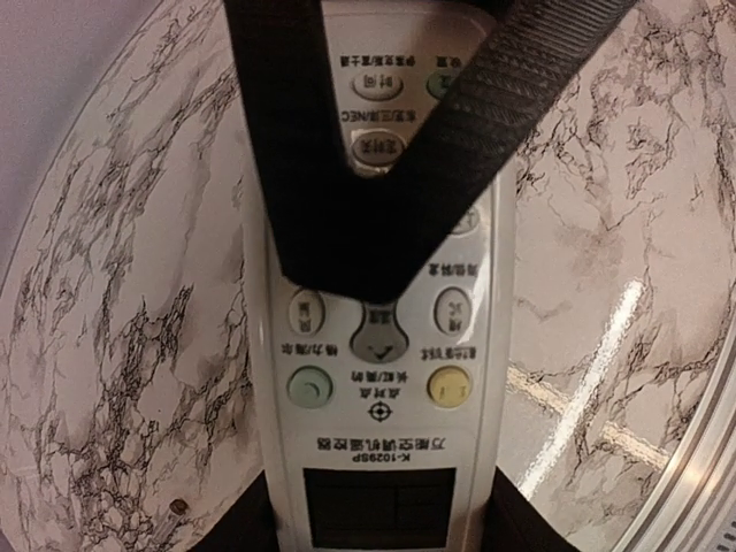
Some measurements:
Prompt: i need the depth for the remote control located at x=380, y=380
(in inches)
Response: 2.7in.

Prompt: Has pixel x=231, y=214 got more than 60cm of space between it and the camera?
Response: No.

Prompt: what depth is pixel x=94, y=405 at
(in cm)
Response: 29.8cm.

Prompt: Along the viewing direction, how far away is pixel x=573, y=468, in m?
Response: 0.217m.

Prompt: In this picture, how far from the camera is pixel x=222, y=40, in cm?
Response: 33.2cm.

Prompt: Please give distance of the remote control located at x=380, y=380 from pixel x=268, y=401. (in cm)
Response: 2.1cm.

